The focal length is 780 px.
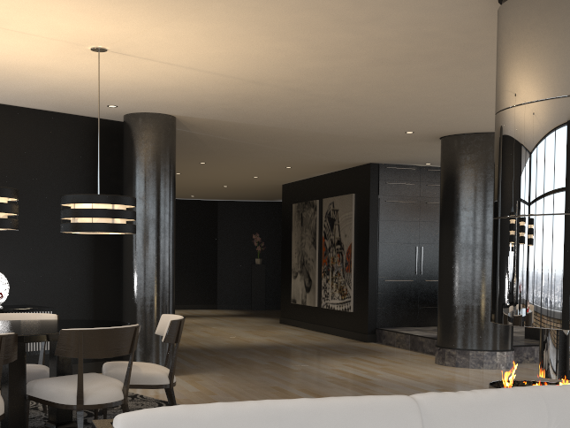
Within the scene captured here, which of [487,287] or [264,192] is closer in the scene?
[487,287]

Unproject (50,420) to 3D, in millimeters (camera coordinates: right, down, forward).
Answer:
(-1649, 1448, 5332)

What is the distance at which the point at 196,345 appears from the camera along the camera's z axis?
11.1 m

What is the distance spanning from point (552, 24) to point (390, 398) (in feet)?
8.26

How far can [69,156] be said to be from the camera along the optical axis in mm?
8145

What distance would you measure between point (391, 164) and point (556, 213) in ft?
26.5

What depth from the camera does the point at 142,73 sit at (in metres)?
6.45

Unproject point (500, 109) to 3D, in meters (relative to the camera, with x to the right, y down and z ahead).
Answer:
(1.20, -0.58, 4.47)

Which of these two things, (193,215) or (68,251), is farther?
(193,215)

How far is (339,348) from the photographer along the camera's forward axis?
10.9 m

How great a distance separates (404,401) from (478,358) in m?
6.93

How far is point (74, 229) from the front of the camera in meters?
5.38

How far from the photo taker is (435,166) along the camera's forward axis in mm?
12401

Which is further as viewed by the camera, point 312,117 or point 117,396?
point 312,117

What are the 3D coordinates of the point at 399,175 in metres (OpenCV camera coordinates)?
(1.76, -0.58, 12.15)

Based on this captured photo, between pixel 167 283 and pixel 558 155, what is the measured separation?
4.90m

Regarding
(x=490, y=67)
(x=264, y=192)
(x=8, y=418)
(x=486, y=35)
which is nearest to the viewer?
(x=8, y=418)

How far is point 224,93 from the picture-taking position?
23.5 ft

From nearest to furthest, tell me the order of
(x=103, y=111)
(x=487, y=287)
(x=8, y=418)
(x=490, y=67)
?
(x=8, y=418), (x=490, y=67), (x=103, y=111), (x=487, y=287)

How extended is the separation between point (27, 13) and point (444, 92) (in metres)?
3.71

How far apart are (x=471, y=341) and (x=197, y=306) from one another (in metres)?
11.1

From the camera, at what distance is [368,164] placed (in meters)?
12.1

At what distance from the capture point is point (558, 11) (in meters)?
4.14
